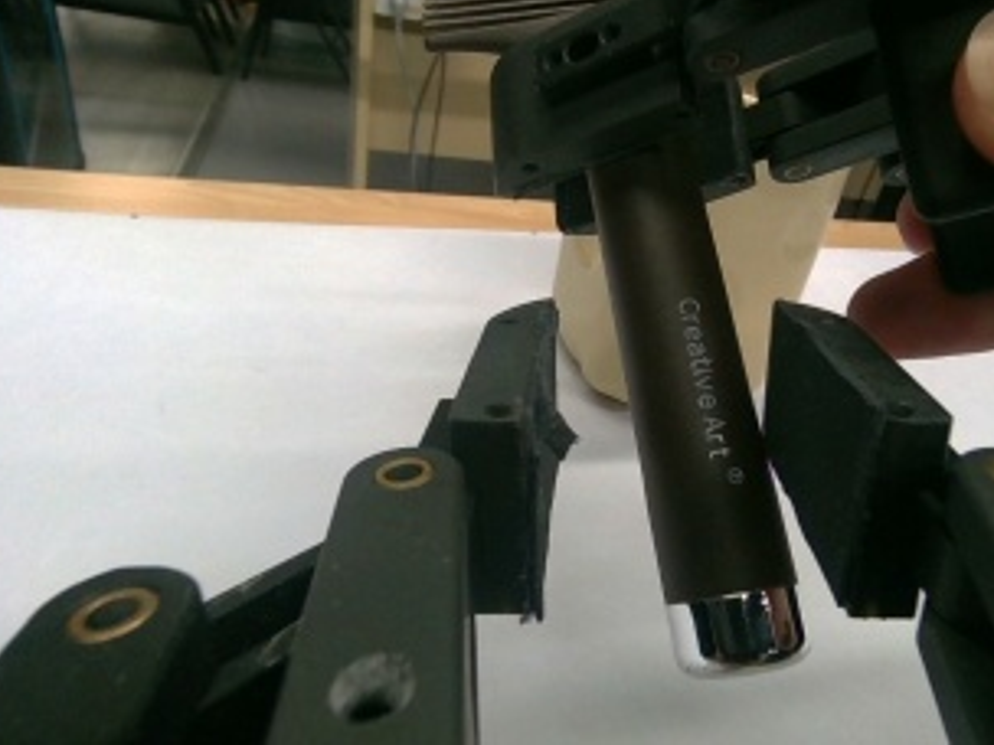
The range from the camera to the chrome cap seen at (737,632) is 9.3 centimetres.
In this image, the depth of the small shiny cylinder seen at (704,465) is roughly 9.9 centimetres.
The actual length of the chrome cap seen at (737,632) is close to 1.7 centimetres.
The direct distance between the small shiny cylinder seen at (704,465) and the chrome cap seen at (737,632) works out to 2.2 centimetres.
